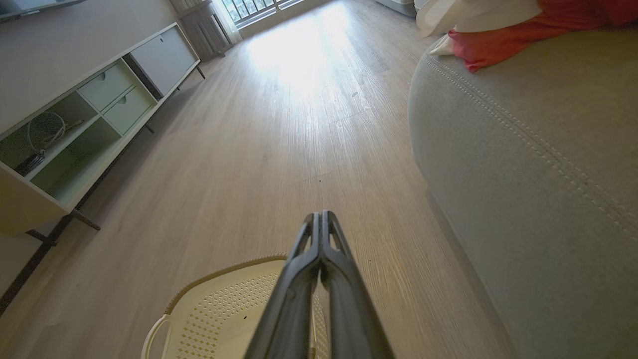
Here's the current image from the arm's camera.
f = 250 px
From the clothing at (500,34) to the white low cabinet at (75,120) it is 175.6 centimeters.
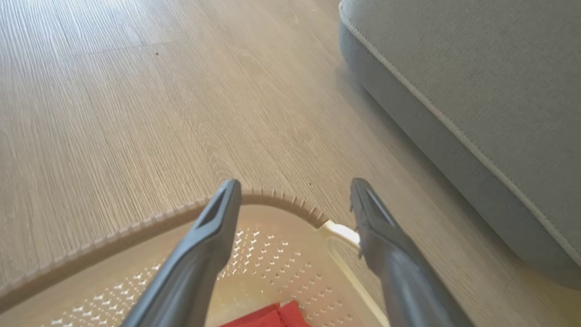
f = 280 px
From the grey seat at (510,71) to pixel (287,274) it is 31.2 centimeters.
